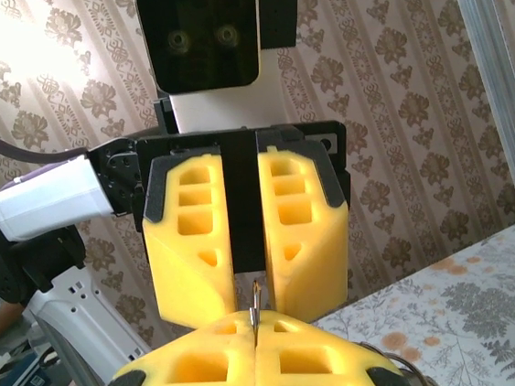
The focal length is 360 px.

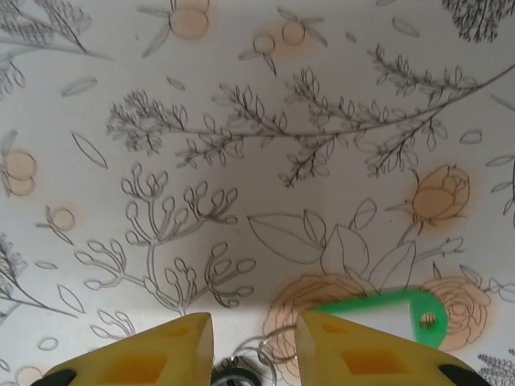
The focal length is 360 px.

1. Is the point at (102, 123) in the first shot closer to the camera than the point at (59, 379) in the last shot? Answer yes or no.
no
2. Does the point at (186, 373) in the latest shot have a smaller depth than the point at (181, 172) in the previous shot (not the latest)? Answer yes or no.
yes
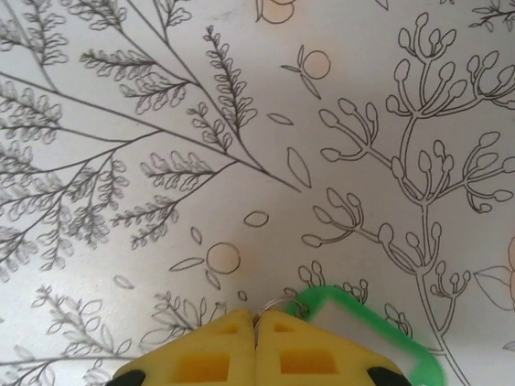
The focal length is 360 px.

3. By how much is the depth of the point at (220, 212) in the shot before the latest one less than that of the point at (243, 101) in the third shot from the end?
2.2 in
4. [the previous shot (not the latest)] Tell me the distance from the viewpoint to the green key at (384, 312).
roughly 4.5 in
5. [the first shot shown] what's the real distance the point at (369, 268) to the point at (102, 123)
roughly 24.6 in
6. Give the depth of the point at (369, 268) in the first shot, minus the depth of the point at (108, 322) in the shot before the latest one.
26.4 in
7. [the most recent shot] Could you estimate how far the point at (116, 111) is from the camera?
roughly 3.5 in
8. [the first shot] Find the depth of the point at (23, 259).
roughly 14.9 in
